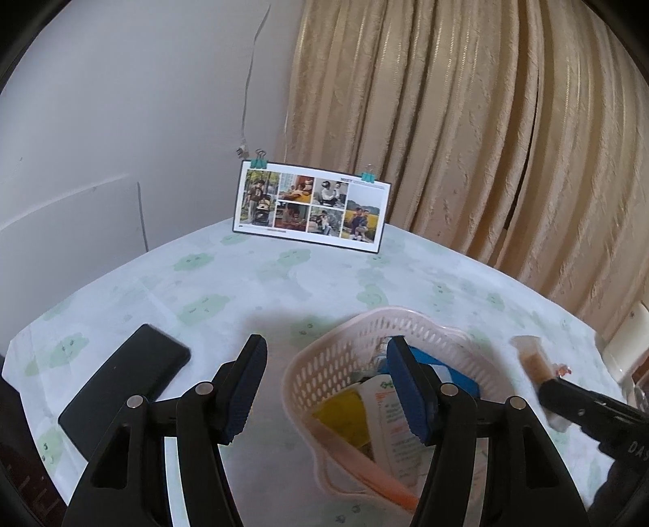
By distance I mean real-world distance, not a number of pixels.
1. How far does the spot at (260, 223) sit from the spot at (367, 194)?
~21.0 cm.
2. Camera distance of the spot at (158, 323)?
~23.7 cm.
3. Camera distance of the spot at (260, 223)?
~45.7 cm.
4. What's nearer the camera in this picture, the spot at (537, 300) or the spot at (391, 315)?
The spot at (391, 315).
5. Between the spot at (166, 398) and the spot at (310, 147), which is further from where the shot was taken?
The spot at (310, 147).
